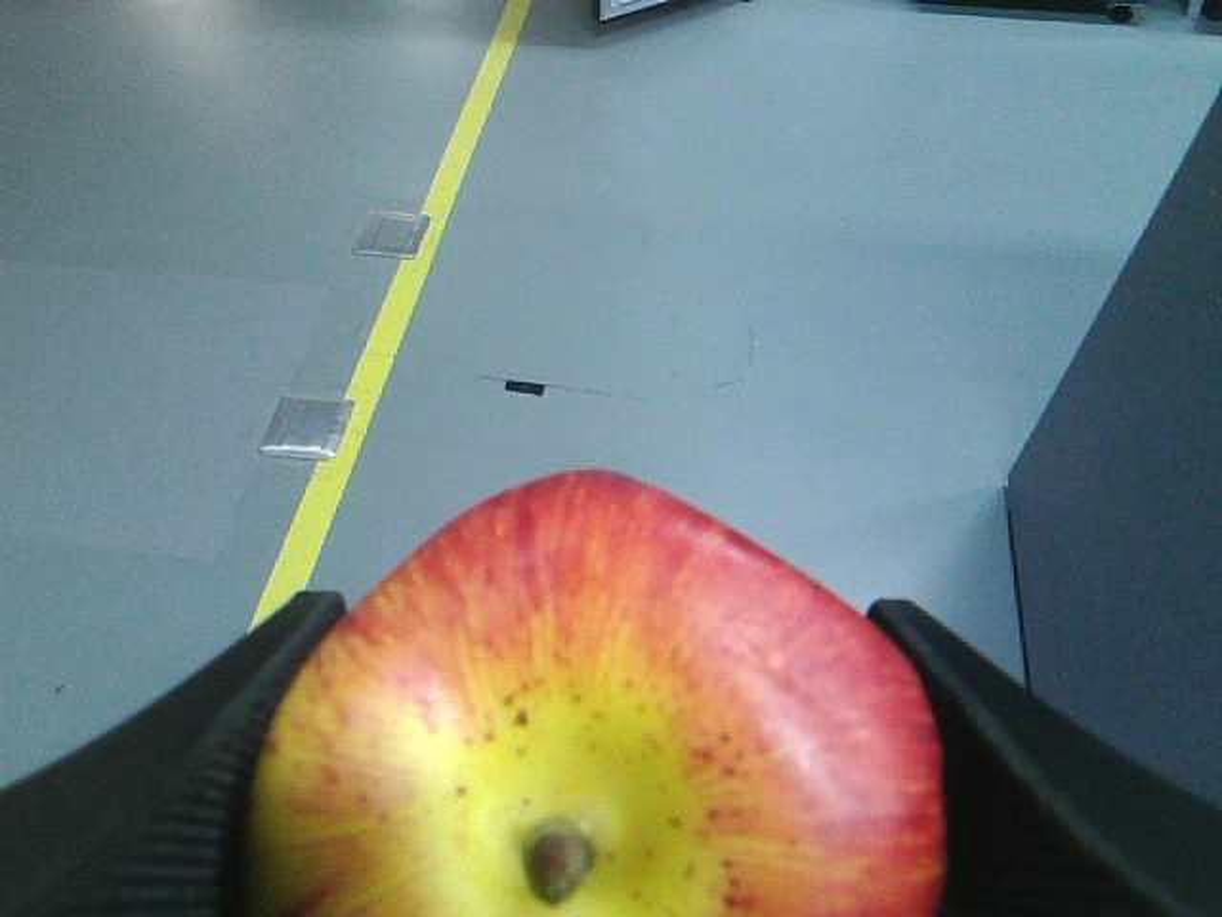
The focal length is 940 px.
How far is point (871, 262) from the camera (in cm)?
166.8
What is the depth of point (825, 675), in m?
0.097
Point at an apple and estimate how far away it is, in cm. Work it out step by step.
Location: (596, 707)
Endpoints: (287, 694), (923, 694)
Span in pixels = 923 - 287 = 636 px
True span ≈ 6.7 cm
Depth = focal length * true span / span in pixels = 940 * 6.7 / 636 = 9.9 cm
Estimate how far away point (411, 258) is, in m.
1.715
